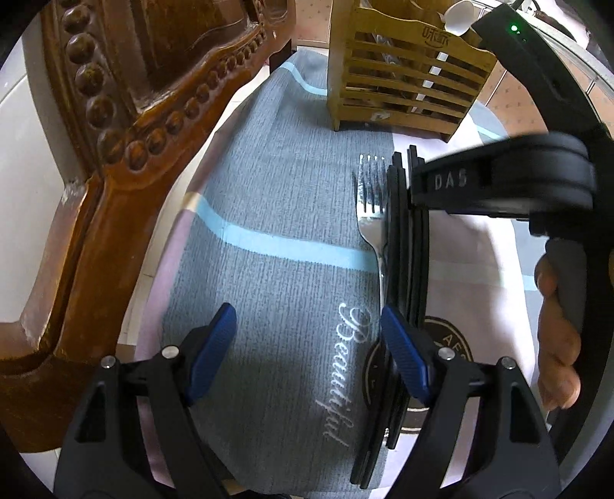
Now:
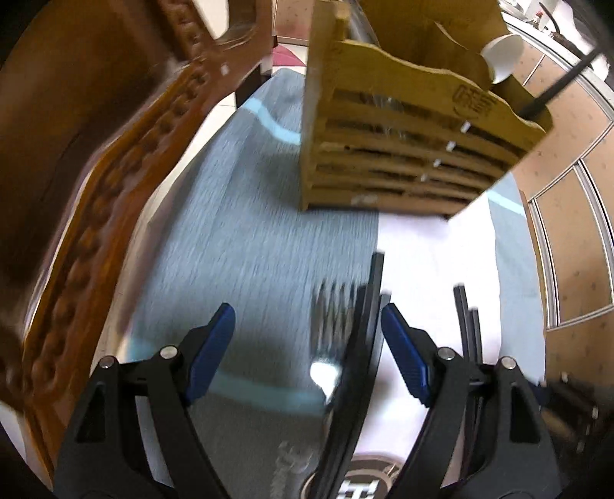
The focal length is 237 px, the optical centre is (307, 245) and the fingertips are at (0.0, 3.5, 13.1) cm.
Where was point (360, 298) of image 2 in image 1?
[389, 179]
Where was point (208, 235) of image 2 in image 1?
[264, 143]
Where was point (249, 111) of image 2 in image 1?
[286, 69]
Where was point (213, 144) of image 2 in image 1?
[262, 89]
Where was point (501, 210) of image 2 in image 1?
[491, 140]
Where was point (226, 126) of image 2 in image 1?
[270, 79]
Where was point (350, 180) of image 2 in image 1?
[369, 98]
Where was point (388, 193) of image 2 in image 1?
[397, 110]
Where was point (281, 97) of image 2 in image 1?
[306, 64]
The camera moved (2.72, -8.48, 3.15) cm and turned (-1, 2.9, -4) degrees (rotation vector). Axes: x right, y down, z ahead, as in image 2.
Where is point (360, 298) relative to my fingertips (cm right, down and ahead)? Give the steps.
In image 1: (389, 179)
Lens distortion: small
Corrected for the turn = (389, 179) rotated by (1, -2.9, 4) degrees = (381, 181)
Parallax in y = 181 - 298 = -117 px
Pixels from centre = 181 - 245 = -64 px
Depth = (focal length * move down - pixels from centre * move ahead) / parallax = (237 * (-8.48) - (-64) * 3.15) / (-117) = (-2009.76 - (-201.6)) / (-117) = -1808.16 / (-117) = 15.5 cm
Right of the camera: about 3.6 cm
Down from the camera: about 3.6 cm
Offset = (right, down, depth) - fingertips = (3.6, 3.6, 15.5) - (0.0, 3.5, 13.1) = (3.6, 0.1, 2.4) cm
Between the fingers? no
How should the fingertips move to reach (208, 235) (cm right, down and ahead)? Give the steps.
In image 1: (264, 143)
Lens distortion: too large to triangulate
Estimated depth: about 14.7 cm
Right of the camera: about -6.5 cm
Down from the camera: about -0.7 cm
Offset = (right, down, depth) - fingertips = (-6.5, -0.7, 14.7) - (0.0, 3.5, 13.1) = (-6.5, -4.2, 1.6) cm
Between the fingers? no
